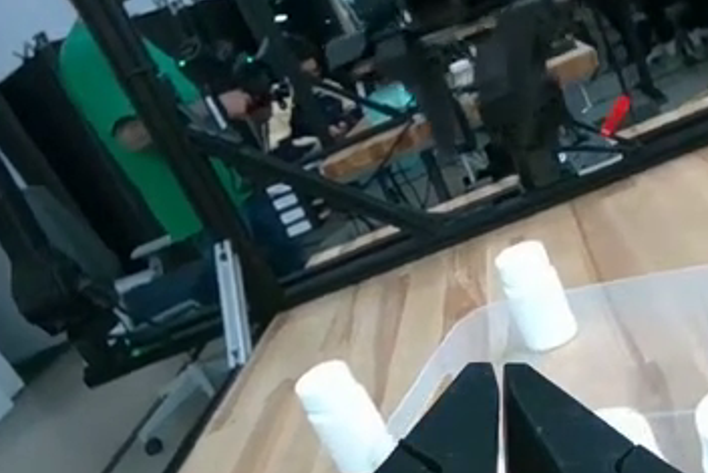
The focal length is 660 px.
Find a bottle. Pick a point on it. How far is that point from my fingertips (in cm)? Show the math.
Where the fingertips would meet: at (511, 398), depth ≈ 10.9 cm
Bottle: at (342, 413), depth ≈ 41.5 cm
Forward = object depth - fingertip depth = 41.5 - 10.9 = 30.6 cm
Right of the fingertips ≈ -7.6 cm
Down from the fingertips ≈ 6.2 cm
Distance = sqrt(forward^2 + right^2 + down^2) = sqrt(30.6^2 + (-7.6)^2 + 6.2^2) = 32.1 cm
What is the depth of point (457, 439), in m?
0.076
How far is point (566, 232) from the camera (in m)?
0.657
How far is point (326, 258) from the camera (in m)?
0.854
